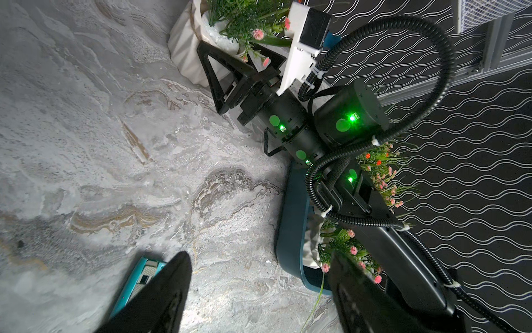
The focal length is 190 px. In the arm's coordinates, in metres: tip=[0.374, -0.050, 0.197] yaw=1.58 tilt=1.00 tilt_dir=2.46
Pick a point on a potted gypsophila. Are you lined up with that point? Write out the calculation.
Potted gypsophila: at (233, 24)
Spot straight below the gripper: (153, 231)
Gap right in the image ≈ 0.033 m
Gap up in the image ≈ 0.230 m
Image right, in the arm's axes = (cos(yaw), sin(yaw)) = (cos(1.58), sin(1.58)) = (-0.009, 1.000)
Image up, in the arm's axes = (-sin(yaw), cos(yaw)) = (-1.000, -0.009)
Move = gap right · image right + gap up · image up = 0.033 · (-0.009, 1.000) + 0.230 · (-1.000, -0.009) = (-0.230, 0.031) m
Target = tip + move = (0.374, -0.050) + (-0.230, 0.031) = (0.144, -0.019) m
Length of the move = √((-0.230)² + 0.031²) = 0.232 m
Lined up (within 0.02 m)? 0.232 ≥ 0.02, so no
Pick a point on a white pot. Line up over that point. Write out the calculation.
White pot: at (191, 30)
Spot straight below the gripper: (153, 231)
Gap right in the image ≈ -0.005 m (measured parallel to the ground, though from here the point appears right of the landing spot)
Gap up in the image ≈ 0.215 m
Image right, in the arm's axes = (cos(yaw), sin(yaw)) = (cos(1.58), sin(1.58)) = (-0.009, 1.000)
Image up, in the arm's axes = (-sin(yaw), cos(yaw)) = (-1.000, -0.009)
Move = gap right · image right + gap up · image up = -0.005 · (-0.009, 1.000) + 0.215 · (-1.000, -0.009) = (-0.215, -0.007) m
Target = tip + move = (0.374, -0.050) + (-0.215, -0.007) = (0.159, -0.057) m
Length of the move = √((-0.215)² + (-0.007)²) = 0.215 m
Lined up already (within 0.02 m)? 0.215 ≥ 0.02, so no
